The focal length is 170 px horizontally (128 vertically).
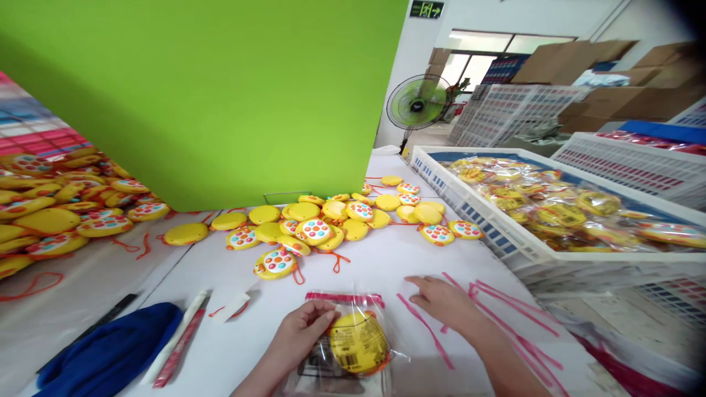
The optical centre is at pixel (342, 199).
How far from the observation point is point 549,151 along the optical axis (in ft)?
6.206

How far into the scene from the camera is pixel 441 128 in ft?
15.473

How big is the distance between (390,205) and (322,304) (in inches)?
16.33

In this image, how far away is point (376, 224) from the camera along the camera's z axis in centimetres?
51.5

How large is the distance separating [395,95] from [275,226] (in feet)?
5.381

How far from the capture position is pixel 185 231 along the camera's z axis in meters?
0.446

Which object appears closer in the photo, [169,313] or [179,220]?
[169,313]

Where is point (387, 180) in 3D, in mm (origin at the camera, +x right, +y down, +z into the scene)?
(198, -113, 758)

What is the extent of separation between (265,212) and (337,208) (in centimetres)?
22.1

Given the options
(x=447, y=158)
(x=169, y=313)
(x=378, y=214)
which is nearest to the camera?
(x=169, y=313)

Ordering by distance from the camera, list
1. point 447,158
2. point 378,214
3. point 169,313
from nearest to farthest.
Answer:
point 169,313 → point 378,214 → point 447,158

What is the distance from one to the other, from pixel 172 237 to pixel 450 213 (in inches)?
32.67

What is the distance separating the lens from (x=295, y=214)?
19.54 inches

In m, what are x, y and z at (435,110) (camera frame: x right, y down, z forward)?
(0.795, -1.010, 1.469)

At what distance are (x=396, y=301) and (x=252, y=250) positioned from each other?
1.194ft

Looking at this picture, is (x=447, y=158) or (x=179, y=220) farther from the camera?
(x=447, y=158)

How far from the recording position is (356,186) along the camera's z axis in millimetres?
592

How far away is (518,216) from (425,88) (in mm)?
1438

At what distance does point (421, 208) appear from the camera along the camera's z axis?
53.4 centimetres

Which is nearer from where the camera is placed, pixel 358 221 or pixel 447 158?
pixel 358 221

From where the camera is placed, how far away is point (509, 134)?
239.6cm

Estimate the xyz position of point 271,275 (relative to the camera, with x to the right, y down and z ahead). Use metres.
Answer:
(-0.155, 0.221, 0.379)

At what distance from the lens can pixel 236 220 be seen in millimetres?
493
